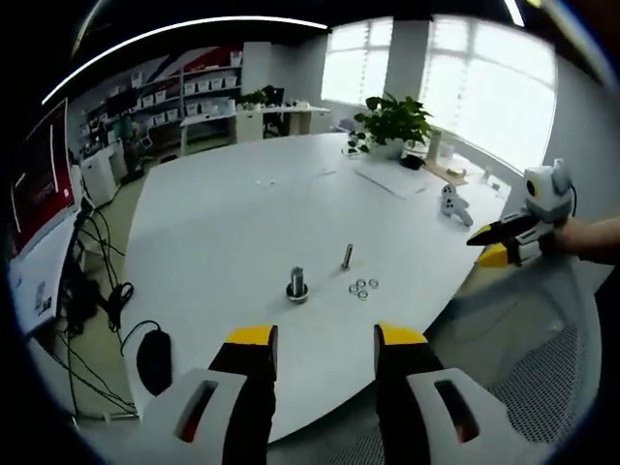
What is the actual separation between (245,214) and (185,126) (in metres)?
2.746

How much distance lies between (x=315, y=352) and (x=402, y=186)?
2.195 ft

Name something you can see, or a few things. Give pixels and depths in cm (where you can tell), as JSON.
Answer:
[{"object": "desk", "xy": [232, 223], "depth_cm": 47.0}, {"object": "potted plant", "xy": [389, 100]}]

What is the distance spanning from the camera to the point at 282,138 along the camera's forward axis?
1147mm

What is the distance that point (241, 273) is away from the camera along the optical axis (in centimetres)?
35.9

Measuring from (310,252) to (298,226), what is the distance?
90mm

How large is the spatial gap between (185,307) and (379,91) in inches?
139.63

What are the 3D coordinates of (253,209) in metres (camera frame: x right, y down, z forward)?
(-0.186, -0.069, 0.521)

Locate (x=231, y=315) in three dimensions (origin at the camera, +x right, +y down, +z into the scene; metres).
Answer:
(-0.149, 0.129, 0.291)

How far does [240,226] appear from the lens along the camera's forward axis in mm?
464

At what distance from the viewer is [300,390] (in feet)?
0.708

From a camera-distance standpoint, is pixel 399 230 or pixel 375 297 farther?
pixel 399 230

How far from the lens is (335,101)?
132.93 inches

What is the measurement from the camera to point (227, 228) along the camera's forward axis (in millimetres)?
453

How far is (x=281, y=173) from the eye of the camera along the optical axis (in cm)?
71.3

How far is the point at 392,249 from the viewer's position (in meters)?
0.451

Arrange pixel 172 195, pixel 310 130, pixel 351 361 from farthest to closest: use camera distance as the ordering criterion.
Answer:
pixel 310 130 → pixel 172 195 → pixel 351 361

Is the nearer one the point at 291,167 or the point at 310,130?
the point at 291,167
